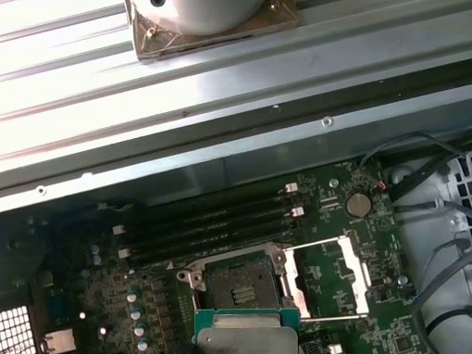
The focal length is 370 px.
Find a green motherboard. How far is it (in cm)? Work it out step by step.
Location: (128, 276)
Edge pixels: (77, 333), (408, 272)
Apparent span = sqrt((408 - 77)^2 + (333 - 272)^2) = 337 px
True span ≈ 28.2 cm
Distance from the camera = focal length * true span / apparent span = 370 * 28.2 / 337 = 31.0 cm
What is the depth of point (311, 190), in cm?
31.9
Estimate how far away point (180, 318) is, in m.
0.312
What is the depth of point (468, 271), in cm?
32.8
